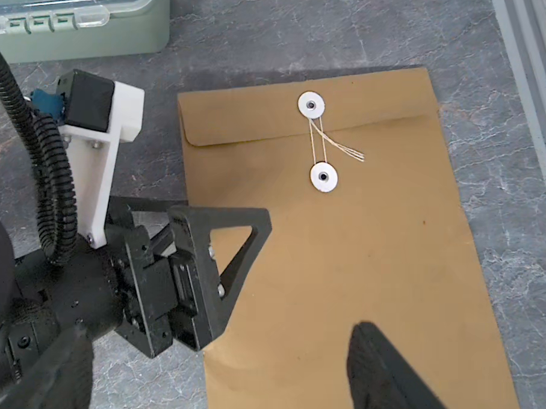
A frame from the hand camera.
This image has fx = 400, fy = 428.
<question>Do you think pixel <34, 385> or pixel <440, 382> is closer to the camera?</question>
<answer>Pixel <34, 385></answer>
<question>Find the distance between pixel <271, 240> and the camera.</question>
<answer>38.3 centimeters</answer>
<question>How far back from the lens is pixel <93, 298>?</question>
<answer>21.7 centimeters</answer>
<question>Pixel <540, 258> — depth?</question>
<answer>39.0 centimeters</answer>
